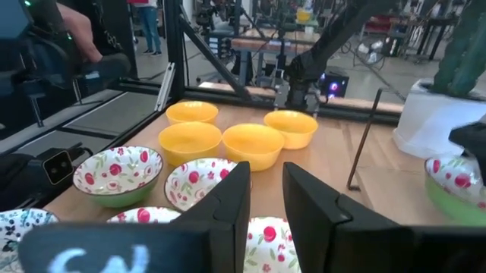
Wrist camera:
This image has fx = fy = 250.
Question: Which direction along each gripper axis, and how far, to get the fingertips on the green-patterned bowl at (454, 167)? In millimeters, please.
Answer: right by 311, down by 122 and forward by 239

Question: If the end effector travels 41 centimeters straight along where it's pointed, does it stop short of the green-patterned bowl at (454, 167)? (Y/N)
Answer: N.

